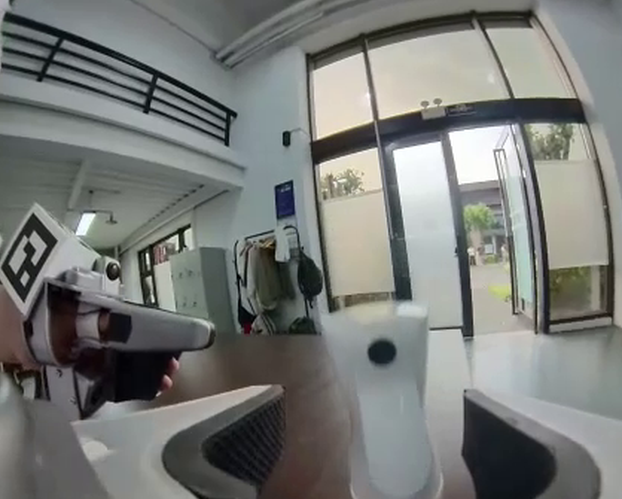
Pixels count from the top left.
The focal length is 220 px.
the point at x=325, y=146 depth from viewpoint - 284.4 centimetres
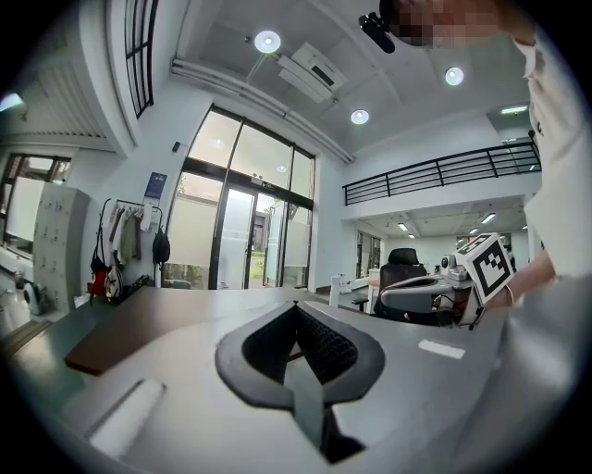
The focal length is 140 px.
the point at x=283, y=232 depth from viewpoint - 344.3 centimetres
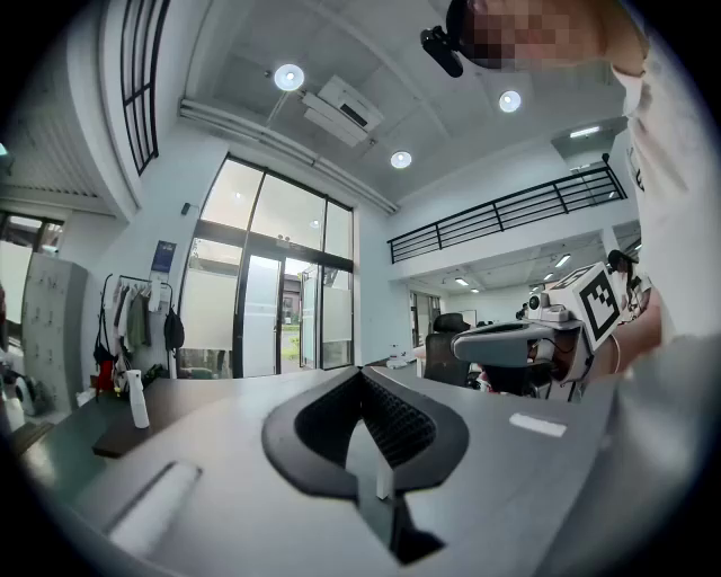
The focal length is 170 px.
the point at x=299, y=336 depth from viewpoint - 357.9 centimetres
